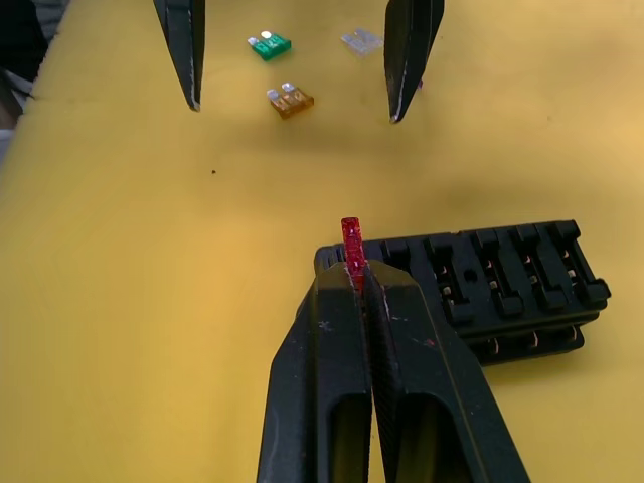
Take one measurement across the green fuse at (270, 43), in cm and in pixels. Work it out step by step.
Real size ~ 1.8 cm
Edge pixels: (254, 51), (284, 37)
Size in the image = sqrt((284 - 254)**2 + (51 - 37)**2) = 33 px
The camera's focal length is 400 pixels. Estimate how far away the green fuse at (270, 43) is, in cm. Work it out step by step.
Distance from the camera = focal length * real size / size in the image = 400 * 1.8 / 33 = 21.8 cm
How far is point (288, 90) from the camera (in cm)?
19.7
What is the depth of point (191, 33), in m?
0.13
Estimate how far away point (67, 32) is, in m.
0.21
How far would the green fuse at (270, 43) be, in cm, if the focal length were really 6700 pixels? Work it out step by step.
Distance from the camera = focal length * real size / size in the image = 6700 * 1.8 / 33 = 365.5 cm
